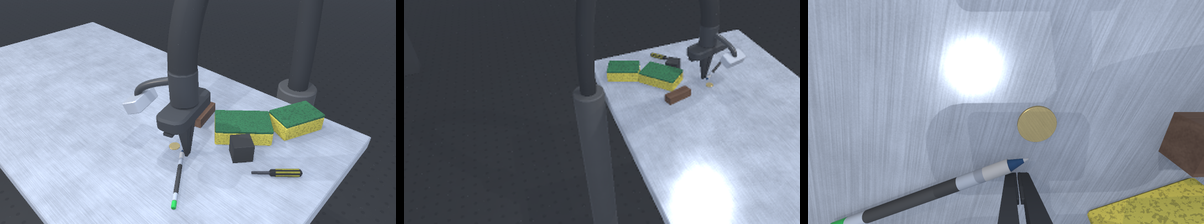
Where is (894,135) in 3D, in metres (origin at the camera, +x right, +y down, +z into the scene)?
(-0.061, 0.013, 0.102)

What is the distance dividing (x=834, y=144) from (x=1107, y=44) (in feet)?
0.491

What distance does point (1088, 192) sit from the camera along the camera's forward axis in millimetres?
124

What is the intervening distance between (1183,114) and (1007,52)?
98 mm

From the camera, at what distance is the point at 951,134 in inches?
4.04

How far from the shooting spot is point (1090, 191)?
12.3cm

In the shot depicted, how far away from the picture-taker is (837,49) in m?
0.084

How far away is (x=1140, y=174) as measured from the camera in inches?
4.68

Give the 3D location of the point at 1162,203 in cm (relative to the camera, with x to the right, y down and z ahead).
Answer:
(9.5, 5.5, 11.3)

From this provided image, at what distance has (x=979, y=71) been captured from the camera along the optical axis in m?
0.090

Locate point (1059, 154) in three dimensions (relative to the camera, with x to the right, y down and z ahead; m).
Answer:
(0.031, 0.025, 0.110)

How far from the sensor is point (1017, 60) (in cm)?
8.8

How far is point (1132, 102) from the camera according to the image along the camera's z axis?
3.89 inches

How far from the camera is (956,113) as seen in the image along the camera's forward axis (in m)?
0.098
